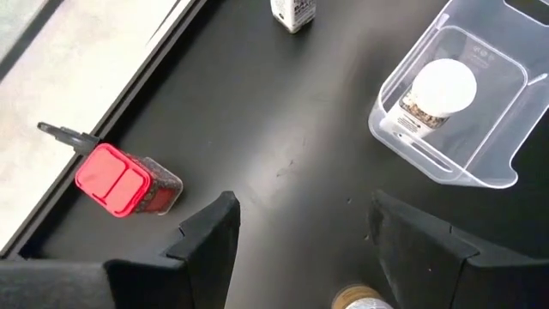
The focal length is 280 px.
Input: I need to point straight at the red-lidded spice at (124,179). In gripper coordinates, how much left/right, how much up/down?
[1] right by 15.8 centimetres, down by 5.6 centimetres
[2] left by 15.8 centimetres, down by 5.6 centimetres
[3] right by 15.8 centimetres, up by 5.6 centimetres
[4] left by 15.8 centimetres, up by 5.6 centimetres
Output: [2]
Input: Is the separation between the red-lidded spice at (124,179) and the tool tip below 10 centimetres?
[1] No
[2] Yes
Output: [1]
